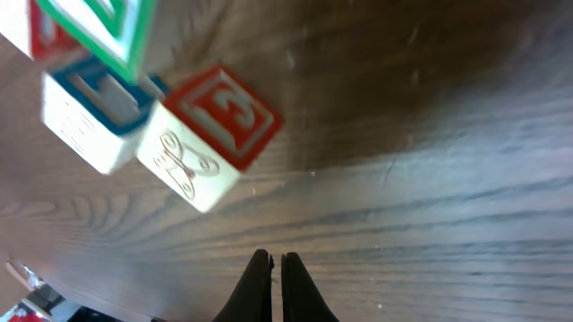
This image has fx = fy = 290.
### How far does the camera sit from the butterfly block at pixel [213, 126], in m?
0.081 meters

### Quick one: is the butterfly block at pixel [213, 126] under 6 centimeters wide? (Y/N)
Y

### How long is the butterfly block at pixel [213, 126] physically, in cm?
4.0 centimeters

